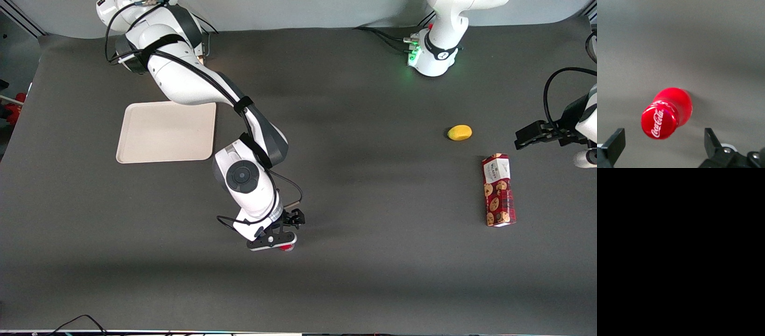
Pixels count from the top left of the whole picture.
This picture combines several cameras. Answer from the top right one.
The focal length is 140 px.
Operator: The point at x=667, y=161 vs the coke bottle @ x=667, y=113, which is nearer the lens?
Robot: The coke bottle @ x=667, y=113
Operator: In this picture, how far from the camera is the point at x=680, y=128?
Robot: 27.2 cm
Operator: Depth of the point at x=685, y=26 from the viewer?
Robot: 28.2 cm
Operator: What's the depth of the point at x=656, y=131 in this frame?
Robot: 9.1 cm
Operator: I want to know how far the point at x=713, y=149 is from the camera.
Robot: 10.5 cm
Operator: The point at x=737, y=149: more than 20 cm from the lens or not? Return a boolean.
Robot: True
